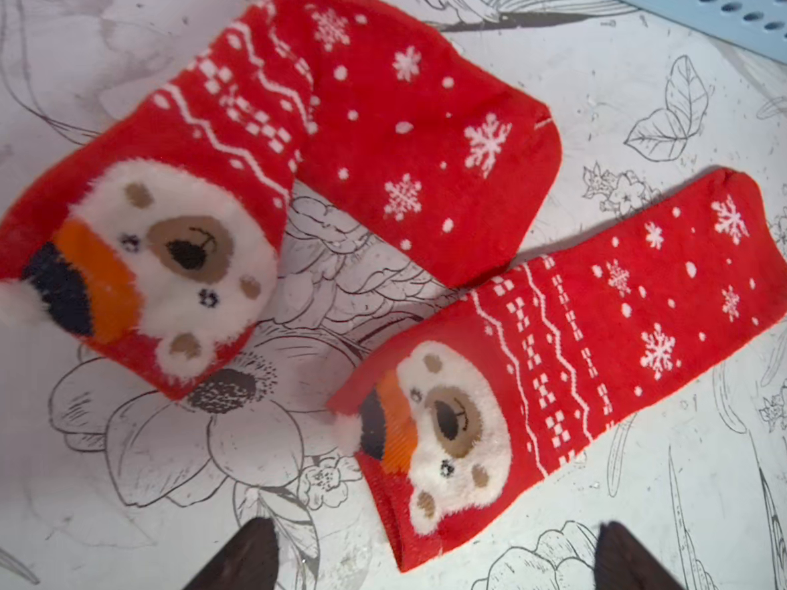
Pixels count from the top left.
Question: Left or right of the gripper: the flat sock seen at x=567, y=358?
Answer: right

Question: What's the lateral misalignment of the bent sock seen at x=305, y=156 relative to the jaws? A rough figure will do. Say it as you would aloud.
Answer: five centimetres to the left

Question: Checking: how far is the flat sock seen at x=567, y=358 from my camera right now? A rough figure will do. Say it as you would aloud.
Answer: twenty centimetres

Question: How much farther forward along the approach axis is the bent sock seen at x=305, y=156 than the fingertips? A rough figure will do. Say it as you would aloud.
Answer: eleven centimetres

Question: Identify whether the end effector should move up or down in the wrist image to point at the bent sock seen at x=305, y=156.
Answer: up

